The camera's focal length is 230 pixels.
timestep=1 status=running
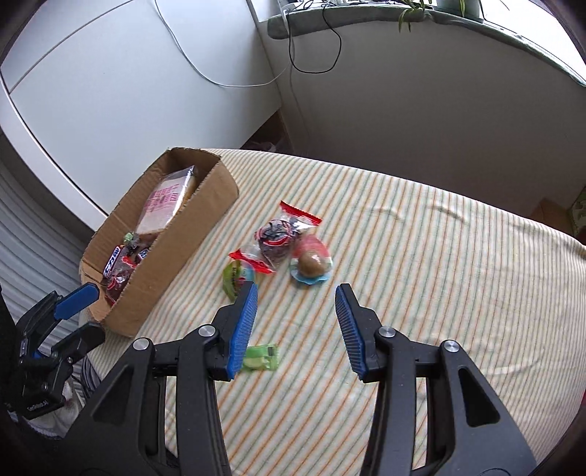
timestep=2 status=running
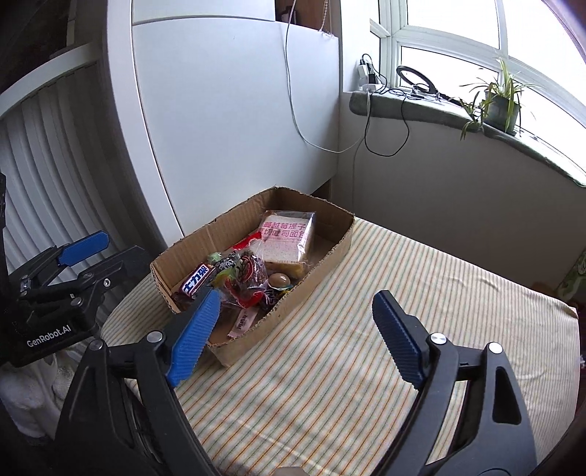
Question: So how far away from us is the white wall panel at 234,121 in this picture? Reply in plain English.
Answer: Seen from the camera, the white wall panel at 234,121 lies at a depth of 15.0 inches.

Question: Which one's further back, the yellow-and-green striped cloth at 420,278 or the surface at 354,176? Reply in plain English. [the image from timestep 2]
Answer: Of the pair the yellow-and-green striped cloth at 420,278 and the surface at 354,176, the one farther out is the surface at 354,176.

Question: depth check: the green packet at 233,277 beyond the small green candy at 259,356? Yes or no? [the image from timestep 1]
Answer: yes

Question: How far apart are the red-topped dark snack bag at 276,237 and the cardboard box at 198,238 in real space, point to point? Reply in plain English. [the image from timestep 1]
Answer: In the real scene, the red-topped dark snack bag at 276,237 and the cardboard box at 198,238 are separated by 4.4 inches, point to point.

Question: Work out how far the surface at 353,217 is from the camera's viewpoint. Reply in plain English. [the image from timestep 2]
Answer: The surface at 353,217 appears at a camera distance of 12.4 inches.

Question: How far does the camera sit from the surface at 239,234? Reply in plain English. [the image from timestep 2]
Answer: Seen from the camera, the surface at 239,234 lies at a depth of 14.7 inches.

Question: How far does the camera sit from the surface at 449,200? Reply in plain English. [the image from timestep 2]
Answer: Along the camera's viewing axis, the surface at 449,200 is 23.6 inches out.

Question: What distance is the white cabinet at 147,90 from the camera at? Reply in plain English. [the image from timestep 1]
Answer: The camera sees the white cabinet at 147,90 at a depth of 12.4 inches.

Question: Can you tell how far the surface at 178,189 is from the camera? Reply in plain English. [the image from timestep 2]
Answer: The distance between the lens and the surface at 178,189 is 13.4 inches.

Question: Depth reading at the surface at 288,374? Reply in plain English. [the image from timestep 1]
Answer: The surface at 288,374 lies at roughly 6.6 inches from the camera.

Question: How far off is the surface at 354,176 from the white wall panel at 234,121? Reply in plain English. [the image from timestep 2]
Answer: The Euclidean distance from the white wall panel at 234,121 to the surface at 354,176 measures 20.4 inches.

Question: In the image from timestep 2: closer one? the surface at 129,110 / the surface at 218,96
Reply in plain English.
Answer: Out of the surface at 129,110 and the surface at 218,96, closest to the camera is the surface at 129,110.

